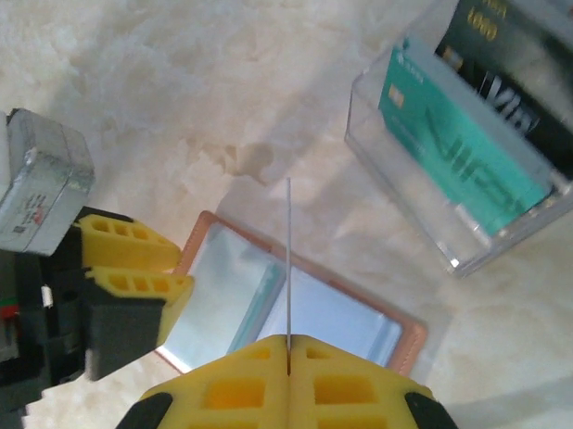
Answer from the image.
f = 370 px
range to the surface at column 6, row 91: 387 millimeters
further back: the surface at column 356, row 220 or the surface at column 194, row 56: the surface at column 194, row 56
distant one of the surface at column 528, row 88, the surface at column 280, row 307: the surface at column 280, row 307
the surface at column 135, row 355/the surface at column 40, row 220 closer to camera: the surface at column 40, row 220
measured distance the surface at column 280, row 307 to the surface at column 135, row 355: 83 millimeters
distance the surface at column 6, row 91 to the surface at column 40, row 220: 353 millimeters
